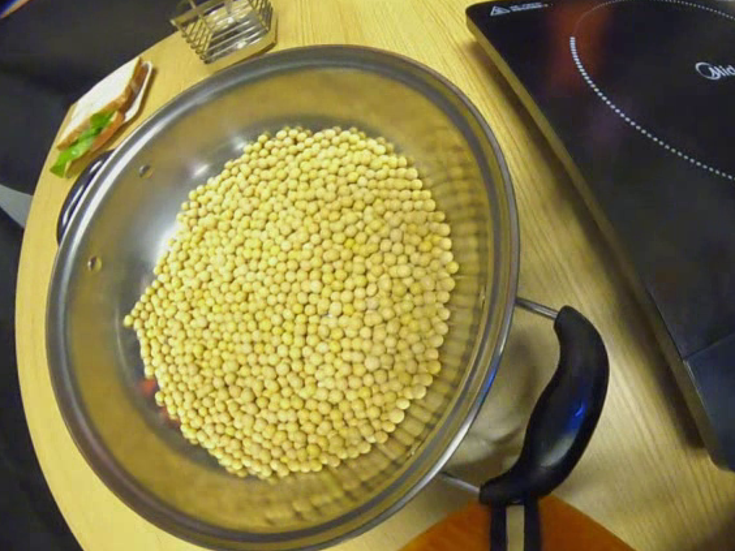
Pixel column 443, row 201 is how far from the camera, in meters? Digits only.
0.193
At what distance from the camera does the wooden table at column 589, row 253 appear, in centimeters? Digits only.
18.3
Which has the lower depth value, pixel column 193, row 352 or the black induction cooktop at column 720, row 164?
black induction cooktop at column 720, row 164
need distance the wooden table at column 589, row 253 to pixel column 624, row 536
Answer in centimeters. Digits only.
16.4
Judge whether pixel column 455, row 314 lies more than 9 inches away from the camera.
No
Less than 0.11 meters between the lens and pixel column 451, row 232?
No
